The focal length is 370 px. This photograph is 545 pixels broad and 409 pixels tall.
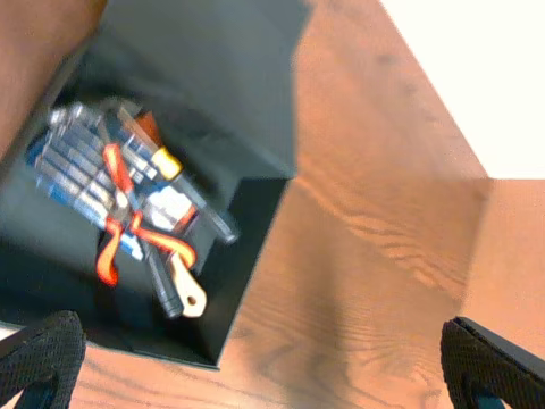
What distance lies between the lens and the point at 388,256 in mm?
624

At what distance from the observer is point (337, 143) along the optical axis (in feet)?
1.685

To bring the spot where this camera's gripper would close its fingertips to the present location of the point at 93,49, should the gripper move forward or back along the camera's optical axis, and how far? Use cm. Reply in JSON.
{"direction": "forward", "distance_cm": 14.3}

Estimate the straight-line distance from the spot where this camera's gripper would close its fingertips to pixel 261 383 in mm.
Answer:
393

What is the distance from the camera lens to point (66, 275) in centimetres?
28.9

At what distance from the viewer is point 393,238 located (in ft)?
2.075

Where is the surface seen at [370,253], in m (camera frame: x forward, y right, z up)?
(0.586, 0.155, -0.078)

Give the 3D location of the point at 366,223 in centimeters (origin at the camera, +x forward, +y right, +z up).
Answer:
(57.4, 14.5, -2.9)

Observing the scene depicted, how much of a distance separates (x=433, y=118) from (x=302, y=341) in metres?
0.483

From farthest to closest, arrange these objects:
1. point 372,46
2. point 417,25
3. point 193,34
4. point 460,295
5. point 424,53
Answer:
point 460,295 > point 424,53 > point 417,25 > point 372,46 > point 193,34

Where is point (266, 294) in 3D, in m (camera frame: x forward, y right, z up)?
(0.440, -0.008, -0.108)

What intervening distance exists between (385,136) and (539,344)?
1.787 feet

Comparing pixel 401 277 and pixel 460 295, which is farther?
pixel 460 295

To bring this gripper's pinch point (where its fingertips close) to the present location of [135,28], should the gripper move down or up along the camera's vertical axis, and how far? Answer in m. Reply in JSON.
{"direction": "up", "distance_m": 0.152}

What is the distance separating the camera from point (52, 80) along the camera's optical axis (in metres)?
0.274

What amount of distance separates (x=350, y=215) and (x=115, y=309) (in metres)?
0.348

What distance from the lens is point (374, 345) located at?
611 millimetres

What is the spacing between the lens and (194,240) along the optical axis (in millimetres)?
364

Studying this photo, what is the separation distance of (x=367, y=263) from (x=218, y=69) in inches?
15.53

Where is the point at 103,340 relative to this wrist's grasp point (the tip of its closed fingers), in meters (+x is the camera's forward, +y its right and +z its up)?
(0.154, -0.113, -0.059)

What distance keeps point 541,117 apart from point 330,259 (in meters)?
0.536

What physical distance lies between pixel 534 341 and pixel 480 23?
618mm

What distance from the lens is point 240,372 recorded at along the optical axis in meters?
0.420

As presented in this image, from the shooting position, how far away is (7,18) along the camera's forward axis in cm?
25.5

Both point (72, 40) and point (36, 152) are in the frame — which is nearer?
point (36, 152)

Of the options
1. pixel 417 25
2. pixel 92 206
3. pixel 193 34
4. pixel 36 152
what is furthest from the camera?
pixel 417 25
